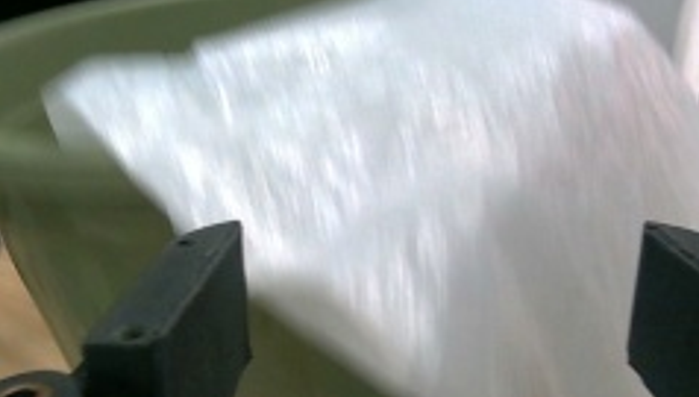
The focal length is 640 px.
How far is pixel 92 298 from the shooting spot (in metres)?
0.18

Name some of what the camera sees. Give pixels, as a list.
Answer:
- bag [468,169]

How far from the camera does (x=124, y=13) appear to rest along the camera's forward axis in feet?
0.98

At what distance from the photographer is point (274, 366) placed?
0.17m

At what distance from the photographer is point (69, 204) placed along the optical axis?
15.8cm

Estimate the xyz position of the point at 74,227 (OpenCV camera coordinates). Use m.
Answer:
(-0.068, 0.007, 0.162)

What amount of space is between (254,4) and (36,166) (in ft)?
0.62

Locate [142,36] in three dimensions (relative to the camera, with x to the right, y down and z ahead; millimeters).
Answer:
(-96, -75, 306)

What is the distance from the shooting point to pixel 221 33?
1.049ft

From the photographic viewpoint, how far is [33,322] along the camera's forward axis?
1.382 feet

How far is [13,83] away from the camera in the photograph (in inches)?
10.00

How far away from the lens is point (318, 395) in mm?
184
